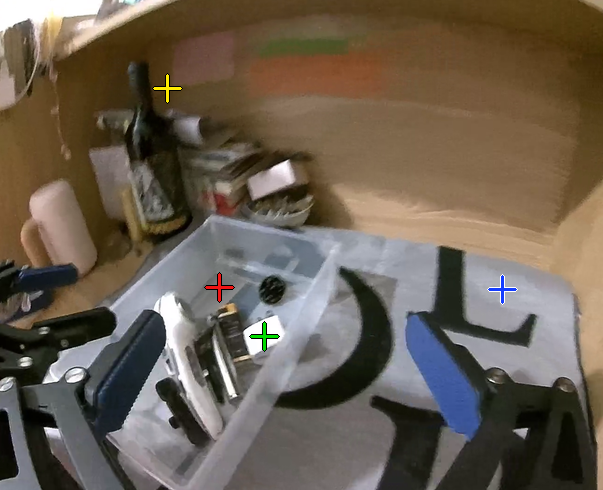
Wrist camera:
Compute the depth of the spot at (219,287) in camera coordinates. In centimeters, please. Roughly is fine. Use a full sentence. The camera depth at the spot at (219,287) is 34 cm.
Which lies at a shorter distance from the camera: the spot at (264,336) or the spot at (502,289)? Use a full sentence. Between the spot at (264,336) and the spot at (502,289), the one closer to the camera is the spot at (264,336).
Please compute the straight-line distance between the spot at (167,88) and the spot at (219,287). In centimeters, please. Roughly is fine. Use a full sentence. distance from the spot at (167,88) to the spot at (219,287) is roughly 41 cm
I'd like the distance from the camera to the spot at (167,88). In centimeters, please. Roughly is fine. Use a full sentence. By my estimate, the spot at (167,88) is 46 cm from the camera.
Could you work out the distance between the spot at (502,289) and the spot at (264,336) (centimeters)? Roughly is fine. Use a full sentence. A straight line from the spot at (502,289) to the spot at (264,336) would be 30 cm long.
